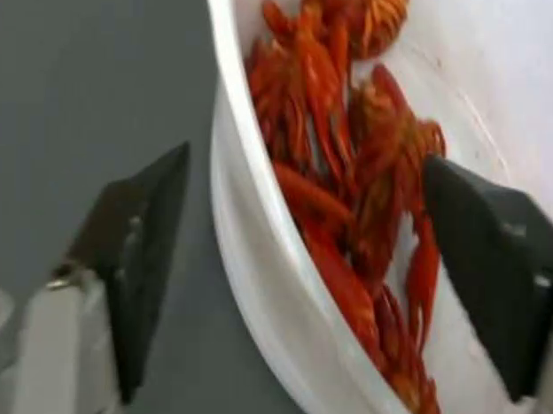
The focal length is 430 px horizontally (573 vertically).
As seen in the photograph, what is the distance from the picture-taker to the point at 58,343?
6.7 centimetres

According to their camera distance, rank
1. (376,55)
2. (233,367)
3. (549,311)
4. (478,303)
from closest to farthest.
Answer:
(549,311) → (478,303) → (233,367) → (376,55)

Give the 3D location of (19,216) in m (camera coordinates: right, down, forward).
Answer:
(-0.097, 0.003, 0.160)

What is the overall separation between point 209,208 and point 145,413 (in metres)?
0.067

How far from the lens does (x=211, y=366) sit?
0.558 ft

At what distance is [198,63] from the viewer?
0.211 m

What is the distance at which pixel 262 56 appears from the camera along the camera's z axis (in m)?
0.186

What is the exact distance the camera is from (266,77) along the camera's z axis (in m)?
0.182

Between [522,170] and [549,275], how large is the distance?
0.175 m

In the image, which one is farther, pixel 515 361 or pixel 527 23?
pixel 527 23

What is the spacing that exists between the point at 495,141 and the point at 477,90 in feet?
0.080

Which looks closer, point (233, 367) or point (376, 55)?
point (233, 367)

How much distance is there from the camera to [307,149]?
18.3cm

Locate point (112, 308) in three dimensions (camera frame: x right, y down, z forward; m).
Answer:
(-0.031, 0.014, 0.082)

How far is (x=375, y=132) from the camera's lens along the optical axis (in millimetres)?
187

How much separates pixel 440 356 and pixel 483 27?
13.7cm

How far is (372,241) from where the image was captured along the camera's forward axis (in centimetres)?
17.5

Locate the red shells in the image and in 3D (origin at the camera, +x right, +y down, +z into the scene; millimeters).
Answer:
(342,152), at (28, -18, 185)
